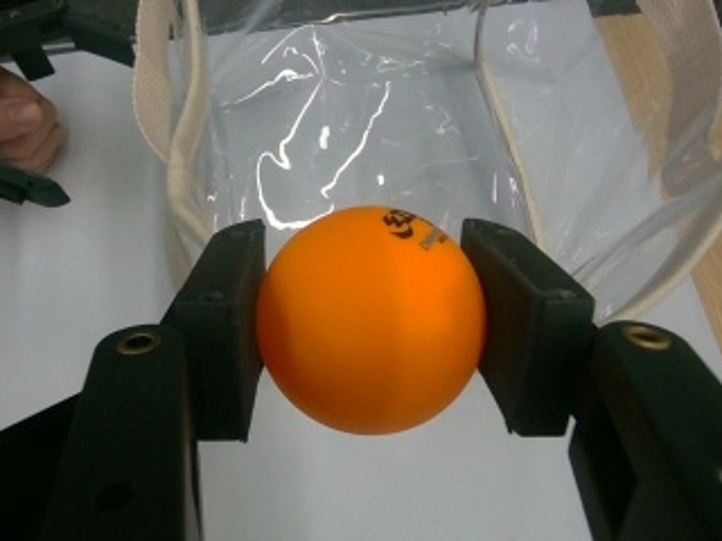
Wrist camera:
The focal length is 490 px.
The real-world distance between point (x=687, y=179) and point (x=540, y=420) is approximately 6 inches.
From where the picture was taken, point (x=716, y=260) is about 15 inches away.
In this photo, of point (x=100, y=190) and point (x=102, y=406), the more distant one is point (x=100, y=190).
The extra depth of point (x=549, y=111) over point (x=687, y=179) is 8 inches.
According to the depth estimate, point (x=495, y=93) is 15 inches from the camera.
